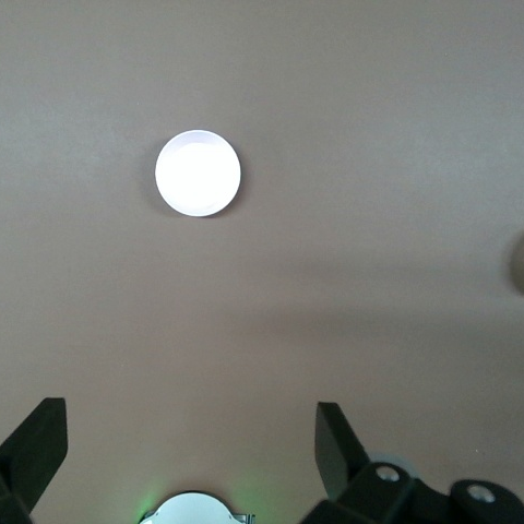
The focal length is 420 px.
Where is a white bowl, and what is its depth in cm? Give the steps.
Pixel: (197, 171)
Edge pixels: (155, 173), (240, 173)
Apparent size = 240 − 155 = 85 px
Physical size ≈ 12.3 cm
Depth = focal length × physical size ÷ apparent size = 420 × 12.3 ÷ 85 = 60.8 cm
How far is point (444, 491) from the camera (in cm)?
70.1
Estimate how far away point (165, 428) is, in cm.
70.2
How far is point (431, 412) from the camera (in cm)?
70.4
